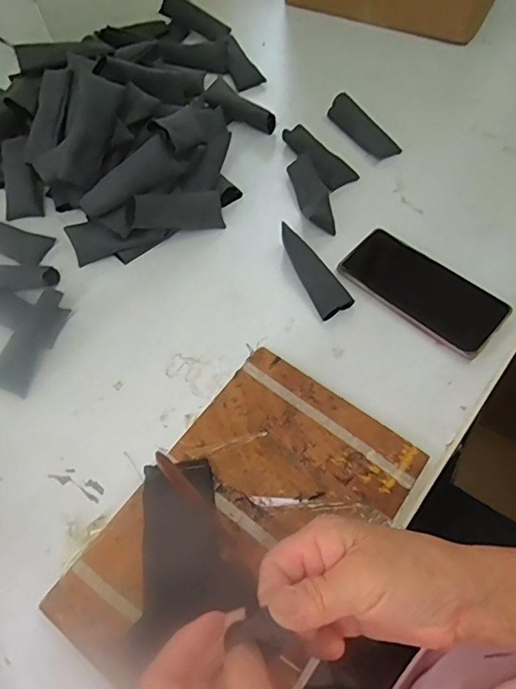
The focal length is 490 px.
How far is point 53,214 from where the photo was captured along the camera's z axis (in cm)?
57.4

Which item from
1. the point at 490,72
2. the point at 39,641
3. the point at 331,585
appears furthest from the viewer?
the point at 490,72

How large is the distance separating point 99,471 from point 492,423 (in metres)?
1.027

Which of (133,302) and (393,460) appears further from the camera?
(133,302)

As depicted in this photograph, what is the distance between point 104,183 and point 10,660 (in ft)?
1.341

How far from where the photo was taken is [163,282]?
0.516 m

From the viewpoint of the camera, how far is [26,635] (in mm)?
361

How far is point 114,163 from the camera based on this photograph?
51.8 centimetres

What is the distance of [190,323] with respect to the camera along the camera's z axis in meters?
0.489

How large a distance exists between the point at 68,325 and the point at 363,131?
42.4 centimetres

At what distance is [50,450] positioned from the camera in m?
0.431

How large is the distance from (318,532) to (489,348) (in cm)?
28.6

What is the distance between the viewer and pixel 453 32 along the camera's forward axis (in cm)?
69.0

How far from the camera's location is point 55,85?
527 millimetres

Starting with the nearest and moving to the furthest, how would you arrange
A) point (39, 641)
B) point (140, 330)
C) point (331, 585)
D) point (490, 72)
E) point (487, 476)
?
point (331, 585) → point (39, 641) → point (140, 330) → point (490, 72) → point (487, 476)

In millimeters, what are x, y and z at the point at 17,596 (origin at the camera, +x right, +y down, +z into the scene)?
(-185, 193, 374)

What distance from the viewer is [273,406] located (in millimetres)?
431

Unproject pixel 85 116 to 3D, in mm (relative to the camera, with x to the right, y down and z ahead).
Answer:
(-169, -224, 479)

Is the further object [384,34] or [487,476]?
[487,476]

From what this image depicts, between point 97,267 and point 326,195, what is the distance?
0.263 m

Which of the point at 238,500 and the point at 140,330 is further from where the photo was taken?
the point at 140,330

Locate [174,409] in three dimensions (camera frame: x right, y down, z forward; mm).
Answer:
(-77, 59, 445)

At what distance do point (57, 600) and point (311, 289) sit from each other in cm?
34.2
